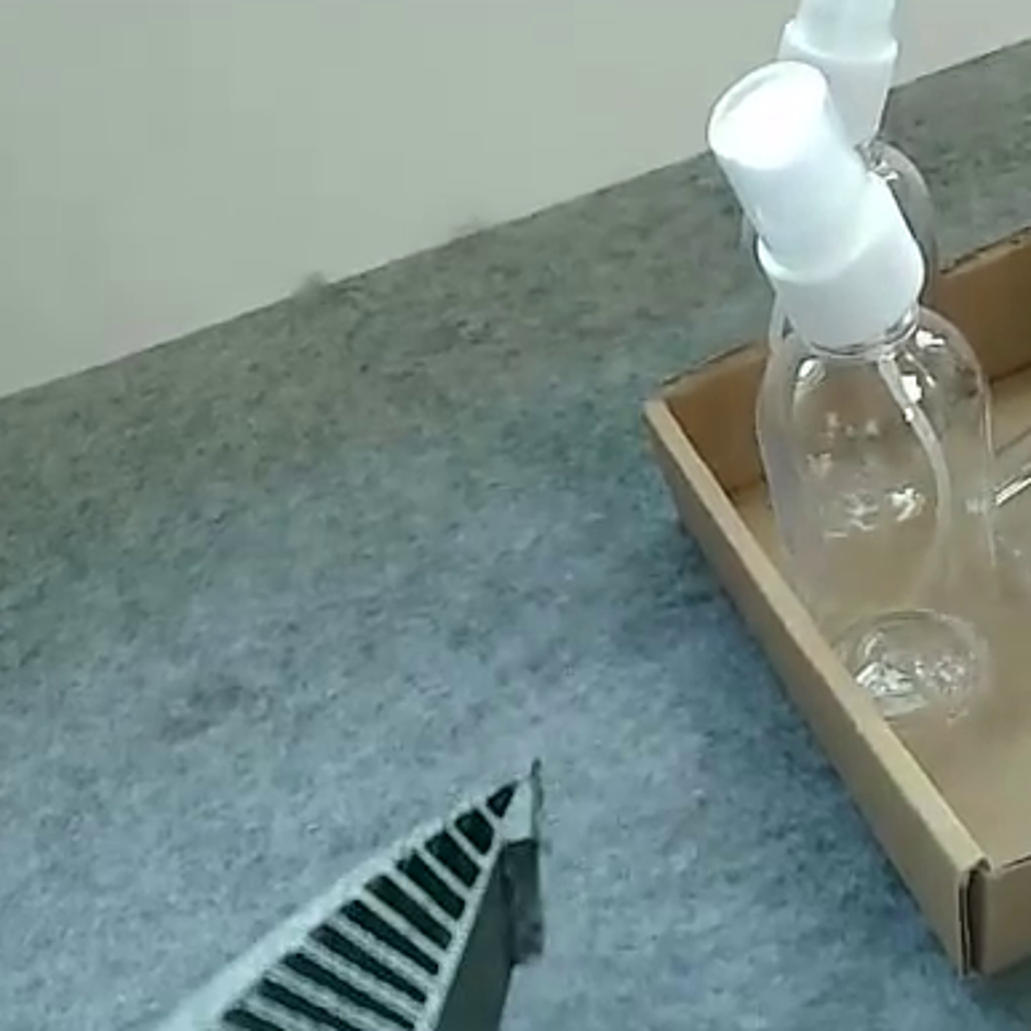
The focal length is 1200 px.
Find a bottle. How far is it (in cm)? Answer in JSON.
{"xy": [874, 396], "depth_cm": 20.7}
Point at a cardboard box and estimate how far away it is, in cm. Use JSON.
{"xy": [1029, 815], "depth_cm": 24.3}
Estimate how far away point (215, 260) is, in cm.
44.7
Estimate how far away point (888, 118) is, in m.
0.438
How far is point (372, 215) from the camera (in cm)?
44.7
